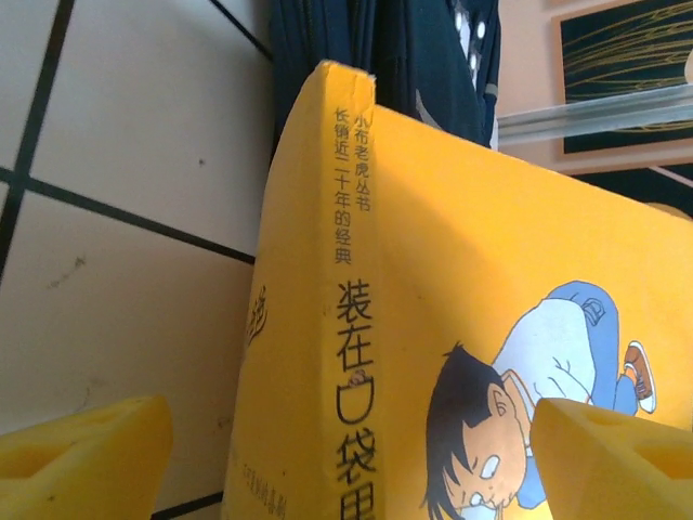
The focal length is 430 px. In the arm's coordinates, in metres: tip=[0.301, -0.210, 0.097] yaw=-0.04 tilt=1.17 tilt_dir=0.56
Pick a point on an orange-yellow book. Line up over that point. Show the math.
Orange-yellow book: at (446, 284)
Going straight down, the gripper lands at: (105, 382)
Offset right in the image ≈ 0.017 m
Offset up in the image ≈ 0.030 m
Image right, in the arm's axes = (cos(yaw), sin(yaw)) = (cos(-0.04), sin(-0.04)) = (0.999, -0.040)
Image up, in the arm's axes = (-sin(yaw), cos(yaw)) = (0.040, 0.999)
Move = offset right × image right + offset up × image up = 0.017 × (0.999, -0.040) + 0.030 × (0.040, 0.999) = (0.018, 0.029) m
New position = tip + move = (0.301, -0.210) + (0.018, 0.029) = (0.319, -0.181) m
Distance to move = √(0.018² + 0.029²) = 0.034 m
Already lined up (within 0.02 m)? 0.034 ≥ 0.02, so no
